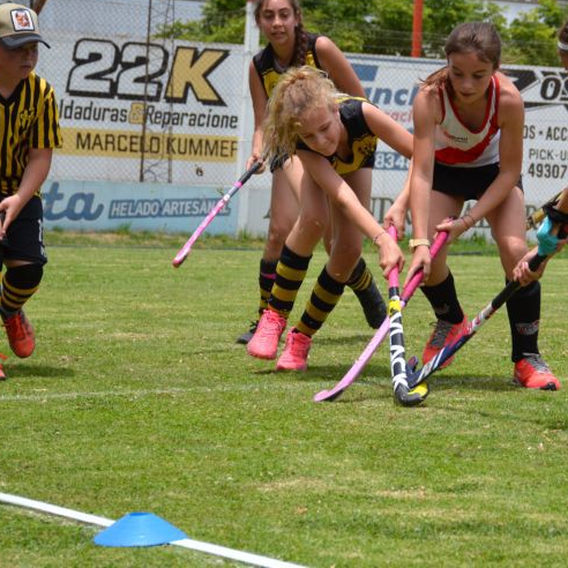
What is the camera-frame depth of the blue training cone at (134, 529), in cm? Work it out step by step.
Opposite edges: (93, 536), (186, 536)
Physical span parallel to the image plane: about 24.5 cm
Span in pixels = 186 - 93 = 93 px
Focal length: about 1260 px
Depth = focal length * physical span / span in pixels = 1260 * 24.5 / 93 = 331.9 cm
